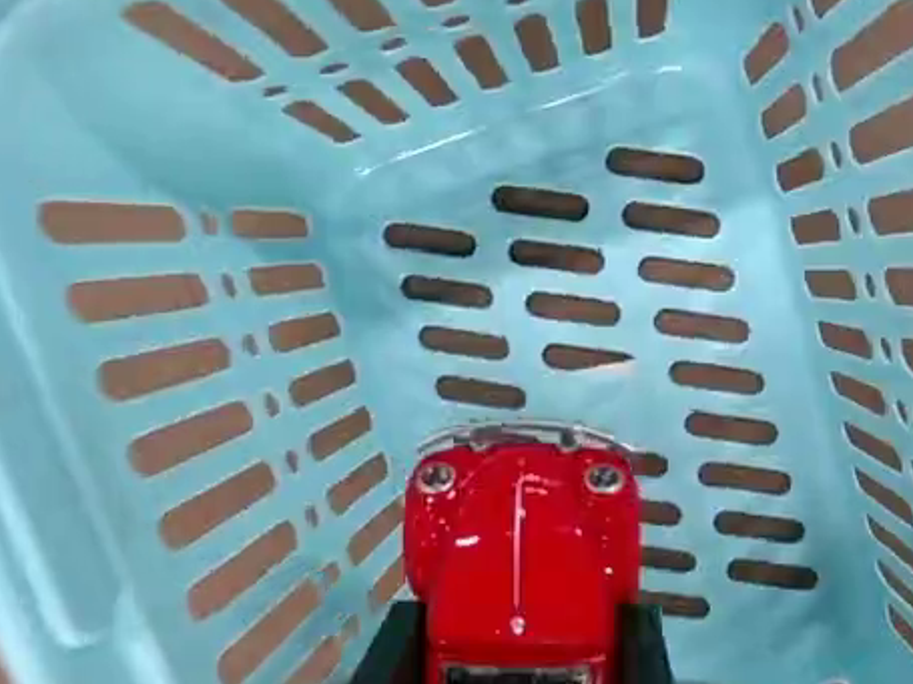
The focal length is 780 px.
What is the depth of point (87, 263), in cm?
18.4
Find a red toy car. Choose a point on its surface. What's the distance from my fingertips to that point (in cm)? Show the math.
Where the fingertips would meet: at (528, 642), depth ~ 15.6 cm
Red toy car: at (520, 580), depth ~ 13.1 cm
Forward = object depth - fingertip depth = 13.1 - 15.6 = -2.5 cm
Right of the fingertips ~ 0.0 cm
Down from the fingertips ~ -1.9 cm
Straight-line distance = sqrt(forward**2 + right**2 + down**2) = sqrt((-2.5)**2 + 0.0**2 + (-1.9)**2) = 3.1 cm
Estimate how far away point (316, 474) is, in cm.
25.5
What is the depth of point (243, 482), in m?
0.219
